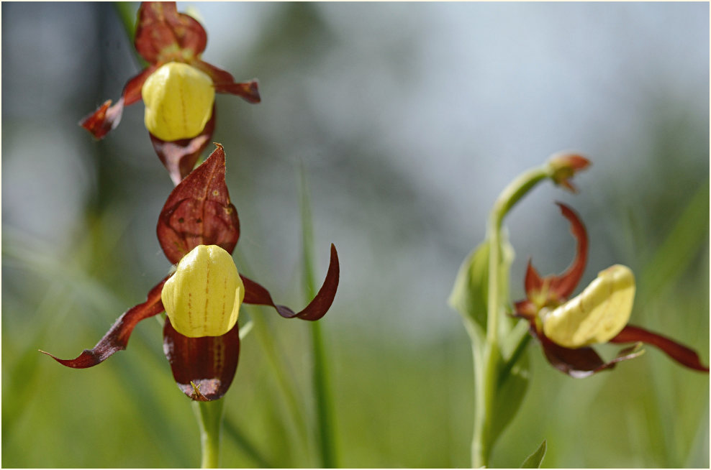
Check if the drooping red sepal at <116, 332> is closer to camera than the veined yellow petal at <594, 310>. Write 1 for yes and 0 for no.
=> 1
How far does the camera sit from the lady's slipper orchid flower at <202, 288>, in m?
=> around 0.216 meters
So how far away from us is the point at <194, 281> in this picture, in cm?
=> around 21.7 centimeters
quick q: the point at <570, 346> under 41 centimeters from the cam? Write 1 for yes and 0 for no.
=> 1
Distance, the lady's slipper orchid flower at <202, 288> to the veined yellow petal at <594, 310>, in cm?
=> around 13.8 centimeters
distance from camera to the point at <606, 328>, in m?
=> around 0.272 meters
